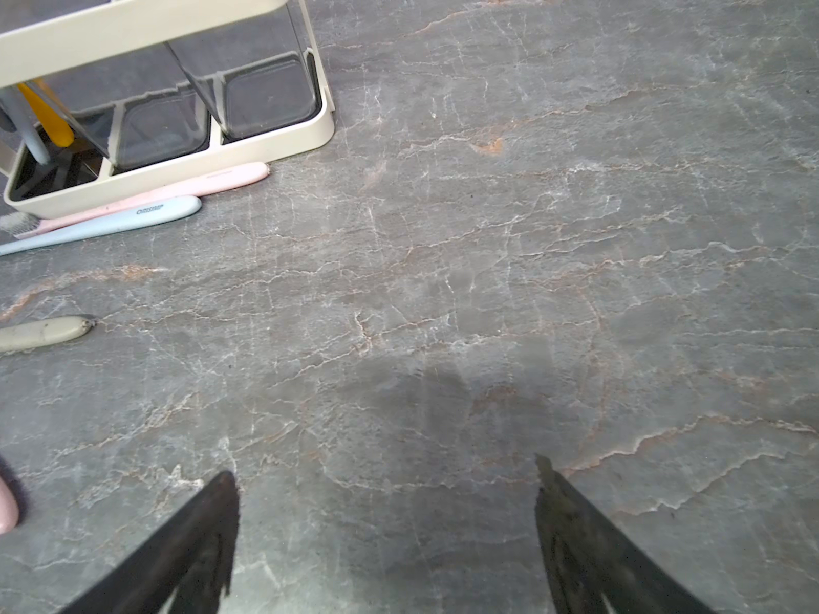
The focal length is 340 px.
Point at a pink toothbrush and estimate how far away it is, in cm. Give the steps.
Position in the image: (21, 224)
Endpoints: (1, 229), (269, 172)
Span in pixels = √((269 - 1)² + (229 - 172)²) = 274 px
Physical span ≈ 18.5 cm
Distance = focal length · physical span / span in pixels = 340 · 18.5 / 274 = 23.0 cm
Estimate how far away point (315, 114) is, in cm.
23.5
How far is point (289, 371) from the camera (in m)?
0.181
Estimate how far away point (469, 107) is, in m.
0.242
